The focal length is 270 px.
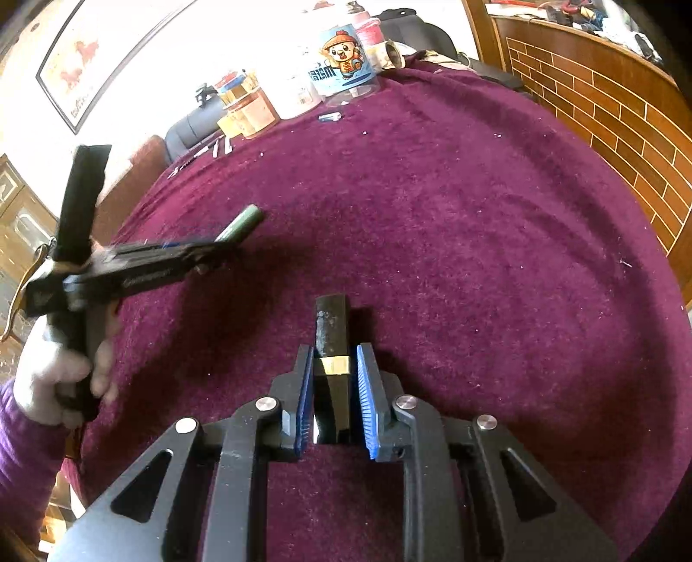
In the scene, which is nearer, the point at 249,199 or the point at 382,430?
the point at 382,430

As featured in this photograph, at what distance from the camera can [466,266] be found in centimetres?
13.0

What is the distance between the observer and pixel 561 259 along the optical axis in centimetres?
10.4

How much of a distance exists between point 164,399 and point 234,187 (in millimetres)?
262

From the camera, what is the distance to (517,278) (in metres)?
0.113

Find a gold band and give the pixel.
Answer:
(333, 365)

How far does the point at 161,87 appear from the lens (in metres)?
1.165

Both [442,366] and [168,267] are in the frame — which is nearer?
[442,366]

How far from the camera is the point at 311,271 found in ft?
0.570

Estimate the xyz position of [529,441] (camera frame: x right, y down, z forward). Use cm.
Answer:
(8.1, 6.5, 7.3)

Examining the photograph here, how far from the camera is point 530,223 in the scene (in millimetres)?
124

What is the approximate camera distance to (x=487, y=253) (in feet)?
0.421

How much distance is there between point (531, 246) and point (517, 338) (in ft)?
0.183

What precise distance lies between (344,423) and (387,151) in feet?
0.714

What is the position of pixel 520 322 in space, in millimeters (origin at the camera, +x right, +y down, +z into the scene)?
(88, 18, 102)

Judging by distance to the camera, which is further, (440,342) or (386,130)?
(386,130)

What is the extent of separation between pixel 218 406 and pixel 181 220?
30.0 cm

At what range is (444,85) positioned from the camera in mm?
227
